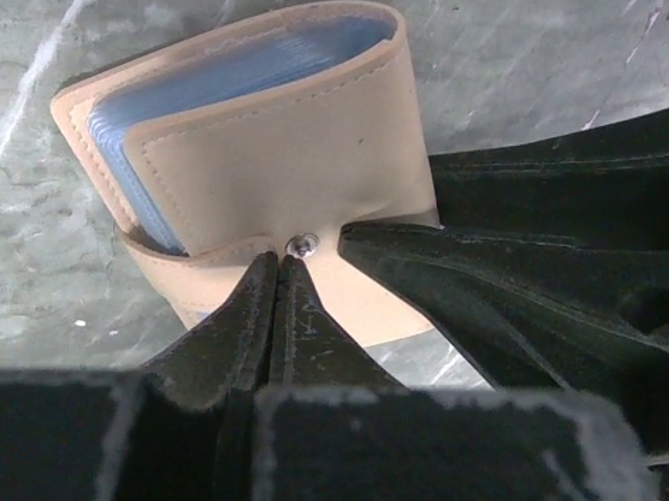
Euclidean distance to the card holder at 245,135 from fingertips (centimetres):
3.8
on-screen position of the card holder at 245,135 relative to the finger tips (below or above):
above
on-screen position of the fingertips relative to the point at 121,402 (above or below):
above
